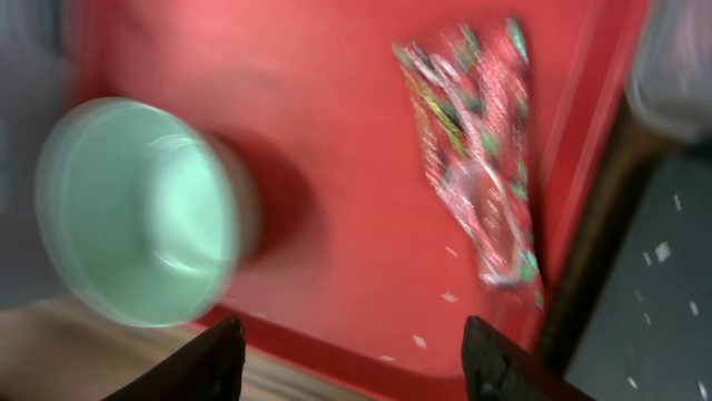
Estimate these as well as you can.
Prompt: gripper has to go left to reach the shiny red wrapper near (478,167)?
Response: No

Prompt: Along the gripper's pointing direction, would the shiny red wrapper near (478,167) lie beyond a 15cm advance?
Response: No

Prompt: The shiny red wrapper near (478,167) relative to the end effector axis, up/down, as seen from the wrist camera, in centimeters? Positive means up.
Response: +1.2

